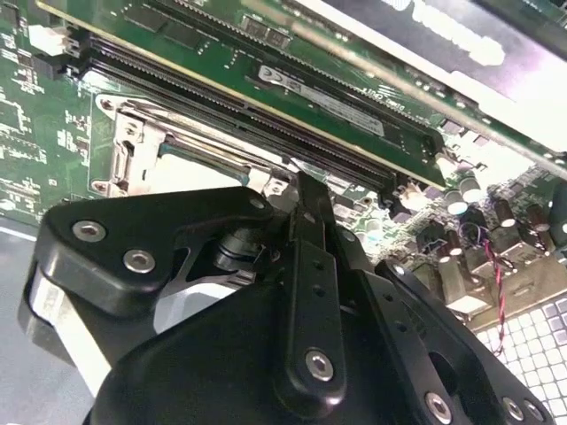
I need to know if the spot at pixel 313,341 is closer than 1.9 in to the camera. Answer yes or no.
No.
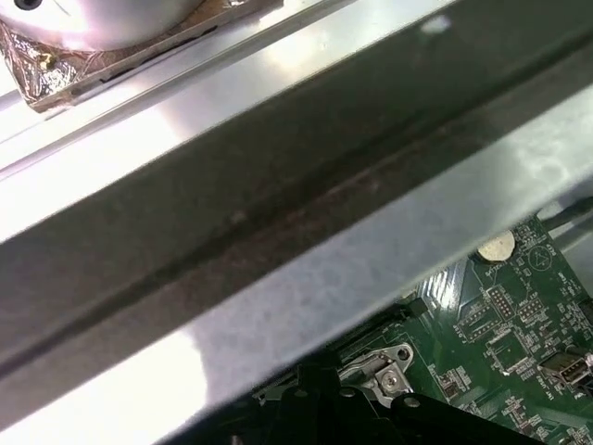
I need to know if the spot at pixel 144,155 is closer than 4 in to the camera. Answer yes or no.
No.
